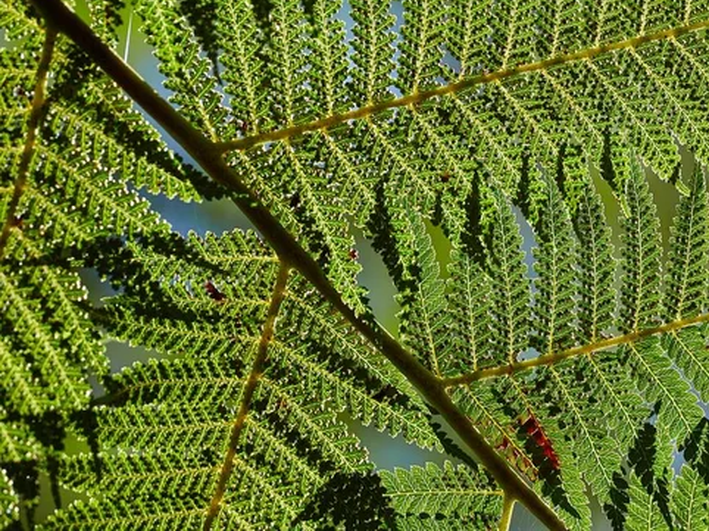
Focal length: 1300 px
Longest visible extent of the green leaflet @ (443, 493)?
6.0cm
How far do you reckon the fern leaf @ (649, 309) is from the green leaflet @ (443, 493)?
13.9cm
